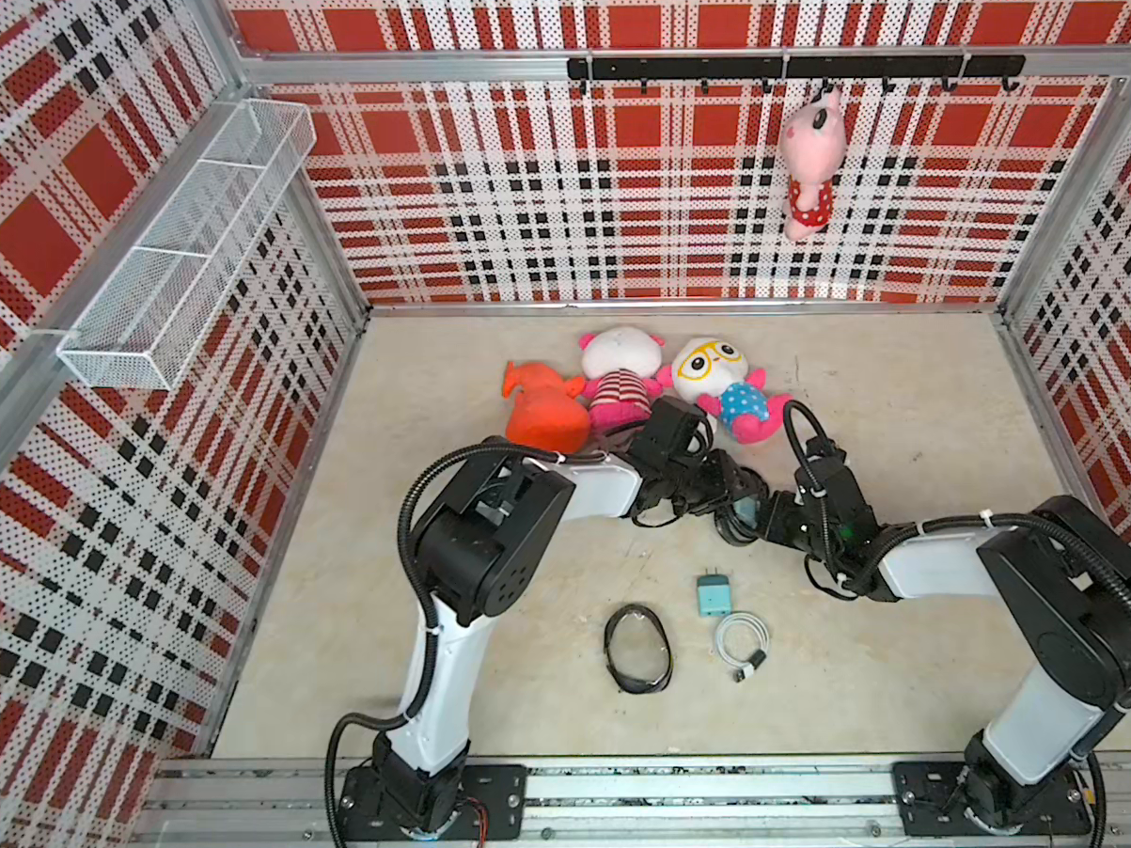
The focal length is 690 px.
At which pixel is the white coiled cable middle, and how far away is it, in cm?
(745, 669), 82.8 cm
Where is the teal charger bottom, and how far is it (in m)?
(714, 593), 0.882 m
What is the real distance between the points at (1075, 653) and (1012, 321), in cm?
92.4
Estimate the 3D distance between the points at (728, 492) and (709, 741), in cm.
28.9
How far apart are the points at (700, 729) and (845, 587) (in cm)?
24.9
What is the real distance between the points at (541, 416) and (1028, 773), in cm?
68.9
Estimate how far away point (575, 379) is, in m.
1.089
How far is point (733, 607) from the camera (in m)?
0.879
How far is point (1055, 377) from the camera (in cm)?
116.1
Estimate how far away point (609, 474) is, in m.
0.699
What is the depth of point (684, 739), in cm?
80.0
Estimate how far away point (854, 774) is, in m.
0.775
